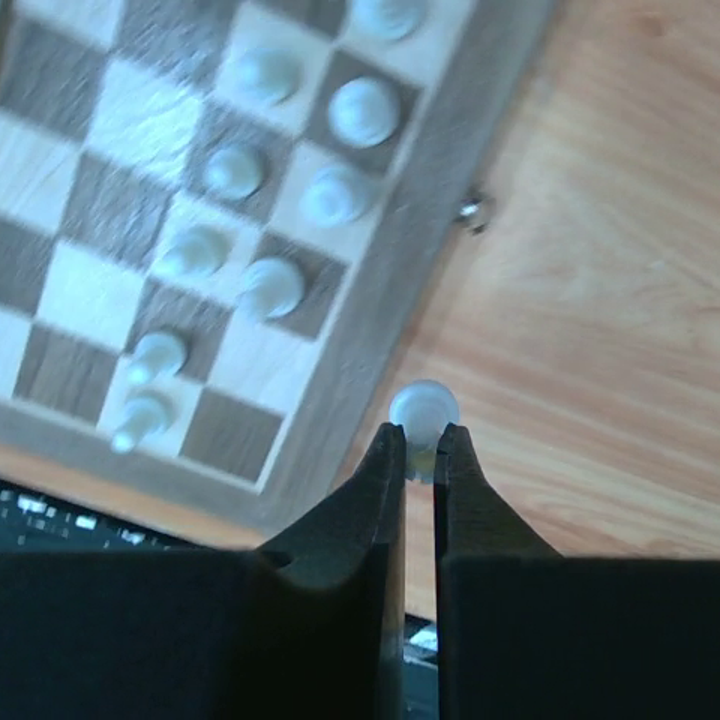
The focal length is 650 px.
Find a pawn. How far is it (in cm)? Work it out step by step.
Location: (272, 296)
Opposite edges: (245, 284), (304, 296)
Size in the image = sqrt((304 - 245)^2 + (296 - 284)^2) = 60 px
Physical size: about 1.9 cm
Depth = focal length * physical size / size in the image = 650 * 1.9 / 60 = 20.6 cm
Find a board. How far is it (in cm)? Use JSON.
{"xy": [117, 108], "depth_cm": 19.7}
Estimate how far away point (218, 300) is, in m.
0.218
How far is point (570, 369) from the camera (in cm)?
26.1
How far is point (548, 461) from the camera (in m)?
0.274
